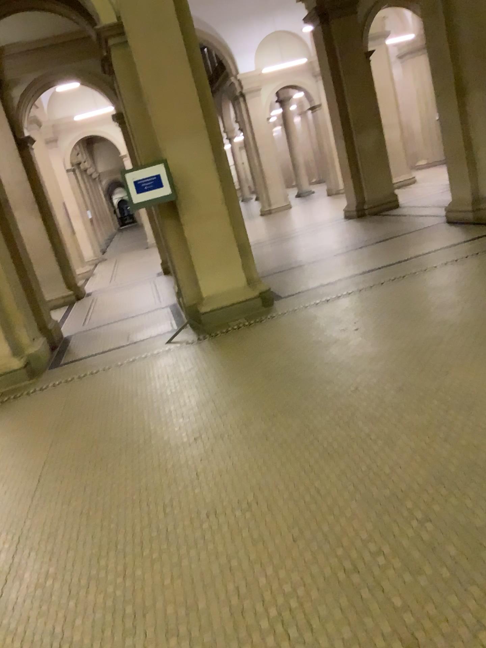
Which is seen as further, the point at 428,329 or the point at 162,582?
the point at 428,329

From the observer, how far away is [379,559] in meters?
1.94

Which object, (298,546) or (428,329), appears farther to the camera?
(428,329)

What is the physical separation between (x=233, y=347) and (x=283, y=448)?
2083mm

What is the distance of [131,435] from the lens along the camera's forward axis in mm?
3586

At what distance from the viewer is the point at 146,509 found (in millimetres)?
2664

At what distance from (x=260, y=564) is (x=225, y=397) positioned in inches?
70.4

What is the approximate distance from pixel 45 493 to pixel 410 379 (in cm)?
226

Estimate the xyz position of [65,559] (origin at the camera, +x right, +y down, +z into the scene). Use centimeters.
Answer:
(-80, 110, 243)

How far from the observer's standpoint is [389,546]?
78.3 inches

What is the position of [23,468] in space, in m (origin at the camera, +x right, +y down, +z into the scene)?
(-1.42, 0.98, 3.49)

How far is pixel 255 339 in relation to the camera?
16.2 ft

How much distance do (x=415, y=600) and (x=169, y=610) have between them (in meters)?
0.87

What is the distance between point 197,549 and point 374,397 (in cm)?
144

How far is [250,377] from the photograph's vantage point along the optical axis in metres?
4.07

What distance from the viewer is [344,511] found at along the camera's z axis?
2.26 m

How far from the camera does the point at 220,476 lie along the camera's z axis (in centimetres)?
279

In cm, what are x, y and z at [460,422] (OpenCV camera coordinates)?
(109, 53, 267)

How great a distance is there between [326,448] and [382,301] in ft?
8.24

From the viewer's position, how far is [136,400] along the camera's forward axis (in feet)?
13.9
